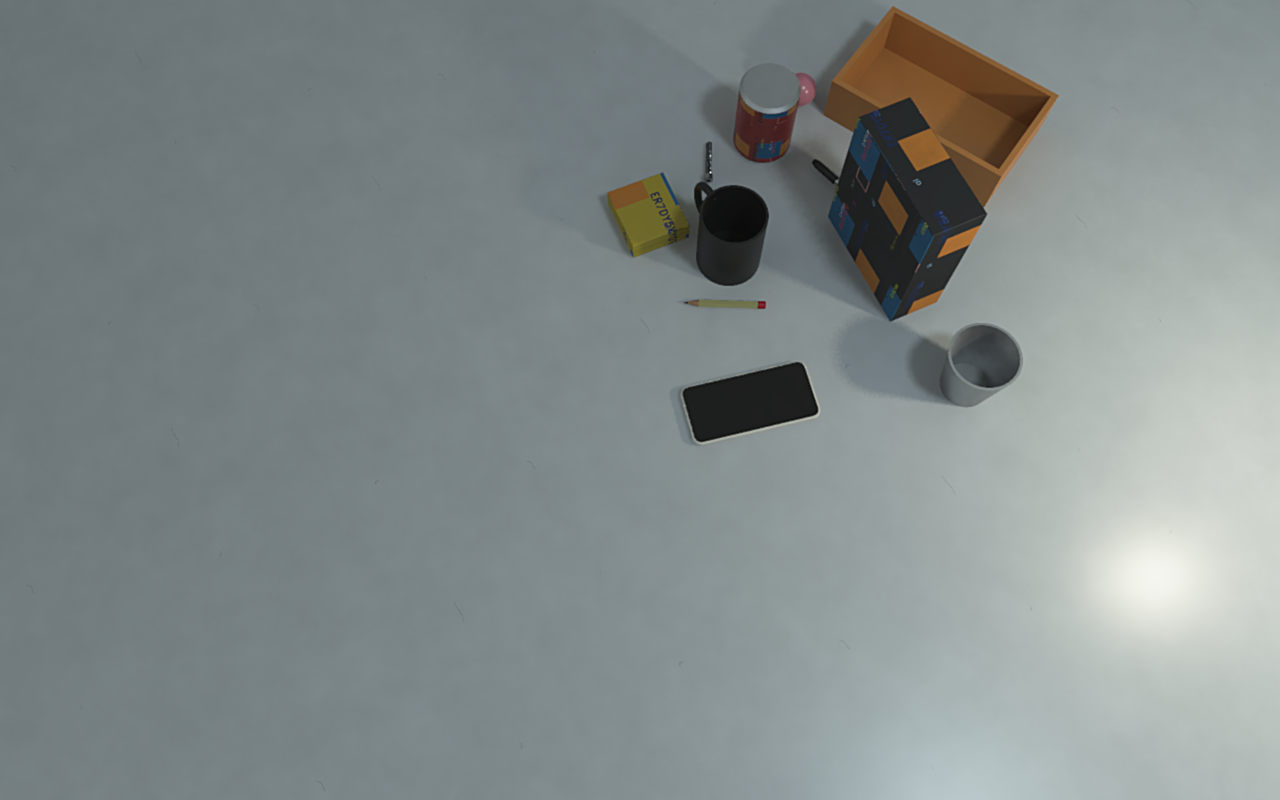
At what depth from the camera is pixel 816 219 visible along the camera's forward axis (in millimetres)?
1277

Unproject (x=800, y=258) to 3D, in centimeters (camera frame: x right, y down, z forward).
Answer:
(19.8, -17.5, 125.8)

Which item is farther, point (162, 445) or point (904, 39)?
point (904, 39)

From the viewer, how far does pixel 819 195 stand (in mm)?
1290

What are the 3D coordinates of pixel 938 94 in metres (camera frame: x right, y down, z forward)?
(0.393, -0.402, 1.341)

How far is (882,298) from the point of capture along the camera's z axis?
1.218m

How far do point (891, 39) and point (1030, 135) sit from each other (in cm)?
23.8

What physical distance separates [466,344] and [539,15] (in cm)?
50.0

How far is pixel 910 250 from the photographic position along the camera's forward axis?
1.098 meters

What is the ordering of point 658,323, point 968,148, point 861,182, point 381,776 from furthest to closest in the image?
point 968,148, point 658,323, point 861,182, point 381,776

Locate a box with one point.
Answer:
(648,214)

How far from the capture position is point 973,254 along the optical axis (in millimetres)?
1257

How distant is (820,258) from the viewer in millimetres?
1257

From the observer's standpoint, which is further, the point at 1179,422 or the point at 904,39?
the point at 904,39

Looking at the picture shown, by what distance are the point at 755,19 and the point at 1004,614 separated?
84.1 centimetres

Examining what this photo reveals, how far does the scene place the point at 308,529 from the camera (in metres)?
1.139

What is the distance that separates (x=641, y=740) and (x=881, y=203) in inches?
24.83

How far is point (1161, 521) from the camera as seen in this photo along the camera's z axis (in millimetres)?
1133
